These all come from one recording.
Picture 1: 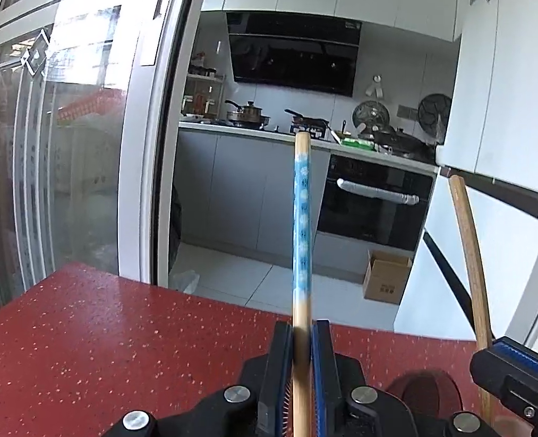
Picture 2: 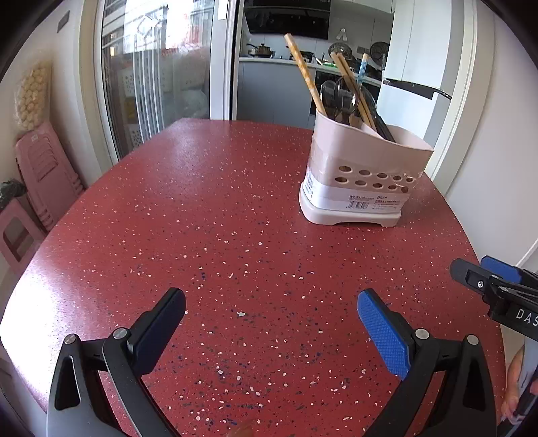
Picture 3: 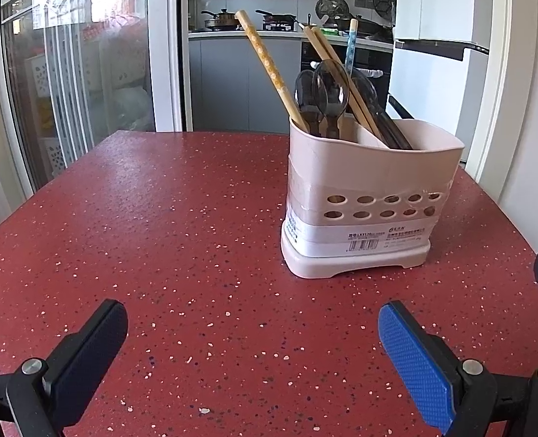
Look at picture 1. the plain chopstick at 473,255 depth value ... 12.0 centimetres
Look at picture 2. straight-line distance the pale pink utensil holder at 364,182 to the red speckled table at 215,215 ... 18.3 centimetres
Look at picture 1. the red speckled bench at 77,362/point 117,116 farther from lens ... point 117,116
